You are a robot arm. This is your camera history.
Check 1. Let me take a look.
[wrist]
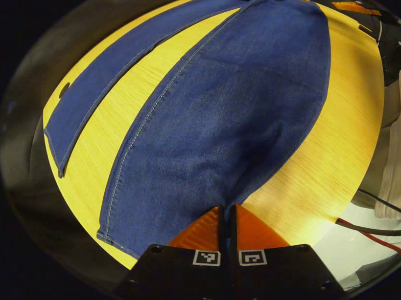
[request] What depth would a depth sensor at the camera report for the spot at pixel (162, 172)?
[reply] roughly 15.5 cm
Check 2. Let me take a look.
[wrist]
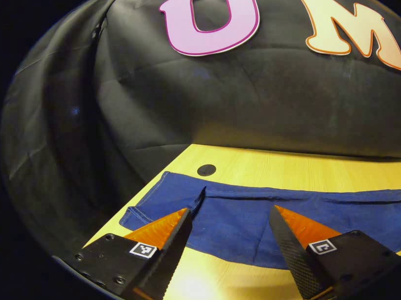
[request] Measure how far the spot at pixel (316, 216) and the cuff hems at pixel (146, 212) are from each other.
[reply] roughly 35.8 cm
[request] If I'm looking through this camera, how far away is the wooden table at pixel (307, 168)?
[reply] roughly 33.3 cm
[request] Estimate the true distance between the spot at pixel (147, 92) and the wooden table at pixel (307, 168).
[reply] roughly 57.3 cm
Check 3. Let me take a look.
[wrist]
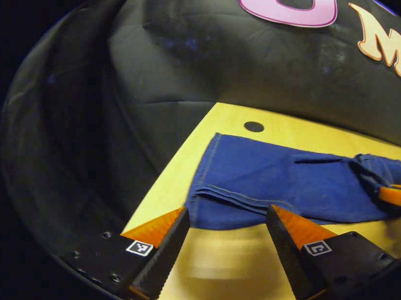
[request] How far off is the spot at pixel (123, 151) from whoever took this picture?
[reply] roughly 58.4 cm
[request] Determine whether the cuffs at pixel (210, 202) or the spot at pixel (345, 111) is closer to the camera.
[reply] the cuffs at pixel (210, 202)
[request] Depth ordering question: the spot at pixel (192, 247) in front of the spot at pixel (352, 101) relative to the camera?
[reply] yes
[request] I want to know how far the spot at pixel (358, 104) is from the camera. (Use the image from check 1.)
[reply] roughly 11.6 cm
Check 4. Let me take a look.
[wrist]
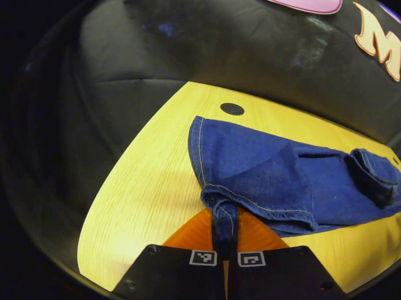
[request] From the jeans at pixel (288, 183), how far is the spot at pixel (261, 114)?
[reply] roughly 23.0 cm
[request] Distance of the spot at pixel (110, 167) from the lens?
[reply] roughly 56.4 cm
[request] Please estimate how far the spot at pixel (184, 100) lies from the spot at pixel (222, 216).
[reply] roughly 29.1 cm
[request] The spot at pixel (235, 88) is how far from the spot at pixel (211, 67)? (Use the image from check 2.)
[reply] roughly 8.9 cm
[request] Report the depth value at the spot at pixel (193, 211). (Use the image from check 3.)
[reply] roughly 19.7 cm
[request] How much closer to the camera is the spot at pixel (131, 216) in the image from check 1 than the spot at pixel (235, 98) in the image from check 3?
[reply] 31.3 cm
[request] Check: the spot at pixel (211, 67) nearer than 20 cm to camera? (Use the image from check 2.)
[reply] no
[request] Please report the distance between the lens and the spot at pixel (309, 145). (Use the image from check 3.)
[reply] roughly 32.0 cm
